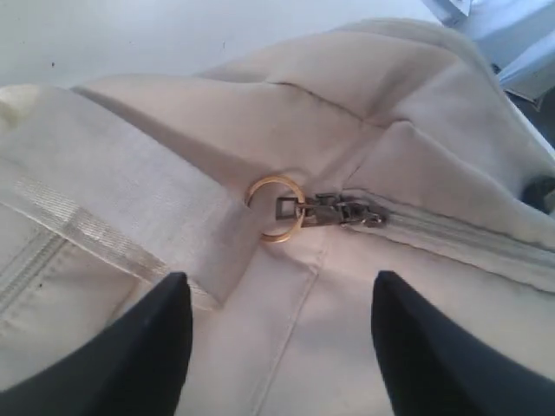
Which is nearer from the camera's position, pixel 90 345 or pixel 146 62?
pixel 90 345

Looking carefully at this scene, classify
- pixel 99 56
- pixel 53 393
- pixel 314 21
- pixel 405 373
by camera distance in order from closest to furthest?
pixel 53 393
pixel 405 373
pixel 99 56
pixel 314 21

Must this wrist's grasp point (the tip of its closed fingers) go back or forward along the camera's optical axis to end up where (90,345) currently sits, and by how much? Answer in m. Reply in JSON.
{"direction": "back", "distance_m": 0.039}

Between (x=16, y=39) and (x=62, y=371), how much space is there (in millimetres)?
307

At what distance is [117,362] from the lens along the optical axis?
7.3 centimetres

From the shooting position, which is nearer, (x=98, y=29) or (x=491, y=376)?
(x=491, y=376)

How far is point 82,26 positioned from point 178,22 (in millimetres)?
81

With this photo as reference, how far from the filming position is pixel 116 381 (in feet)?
0.226

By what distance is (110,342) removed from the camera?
0.081 m

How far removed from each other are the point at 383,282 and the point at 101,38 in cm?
31.3

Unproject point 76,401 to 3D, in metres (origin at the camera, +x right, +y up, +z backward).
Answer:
(-0.028, -0.030, -0.062)

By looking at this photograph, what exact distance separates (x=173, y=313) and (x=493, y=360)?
67 mm

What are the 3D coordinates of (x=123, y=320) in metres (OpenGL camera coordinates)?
(-0.032, -0.028, -0.090)

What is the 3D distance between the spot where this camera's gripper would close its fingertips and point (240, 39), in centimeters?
33.5

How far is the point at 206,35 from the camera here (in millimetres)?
387

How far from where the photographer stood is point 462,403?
67 mm

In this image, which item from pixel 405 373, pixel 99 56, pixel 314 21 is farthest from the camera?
pixel 314 21

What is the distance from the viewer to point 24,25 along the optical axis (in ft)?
1.022

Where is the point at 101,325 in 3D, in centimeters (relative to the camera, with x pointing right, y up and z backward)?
(-6.9, -5.4, -17.0)

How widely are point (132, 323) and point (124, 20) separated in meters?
0.328

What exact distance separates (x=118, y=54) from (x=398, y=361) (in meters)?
0.317

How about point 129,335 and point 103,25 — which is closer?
point 129,335

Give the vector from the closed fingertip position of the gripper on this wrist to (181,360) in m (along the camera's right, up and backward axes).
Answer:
(-0.026, -0.012, 0.011)

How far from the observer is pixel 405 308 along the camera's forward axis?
0.094 m

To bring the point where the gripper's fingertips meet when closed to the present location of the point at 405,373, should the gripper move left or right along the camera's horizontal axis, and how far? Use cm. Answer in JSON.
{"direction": "right", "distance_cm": 2.7}

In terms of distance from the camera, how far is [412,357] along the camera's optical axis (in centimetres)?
9.1

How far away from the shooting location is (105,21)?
345 mm
